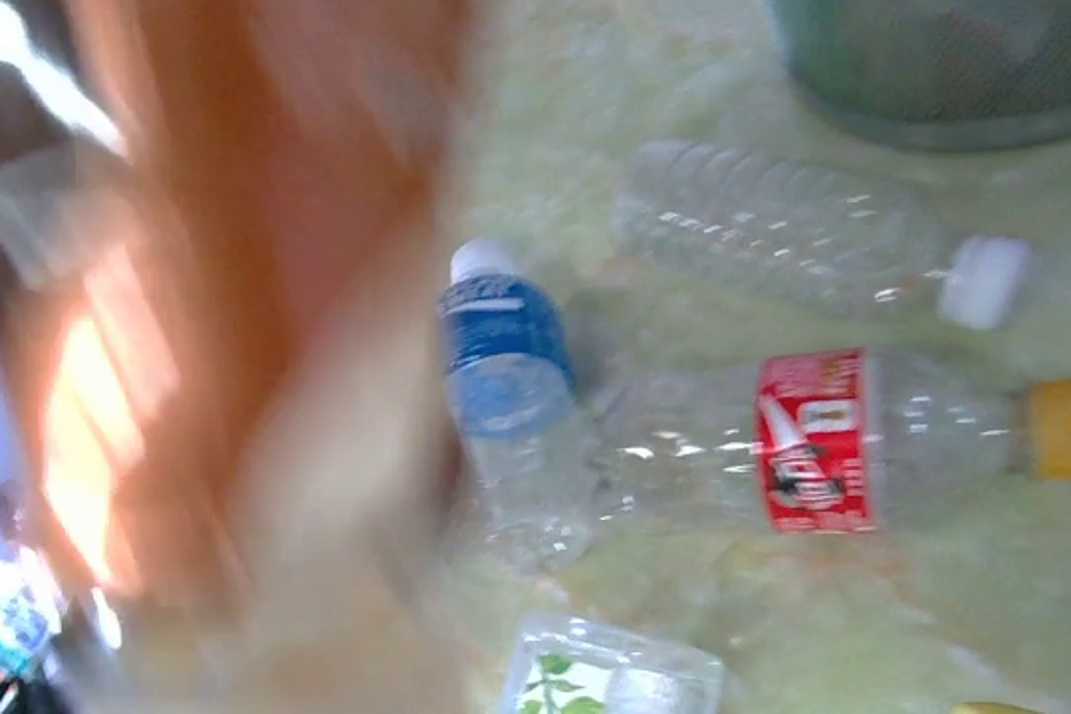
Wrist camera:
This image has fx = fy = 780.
The white cap at (x=990, y=264) width?
(A) 0.052m (B) 0.035m (C) 0.024m
C
Estimate how far from the lens the blue-labelled bottle is.
(A) 0.658m (B) 0.318m (C) 0.457m
B
From the camera, how far is the white cap at (x=990, y=264)?
(A) 0.261m (B) 0.128m
A
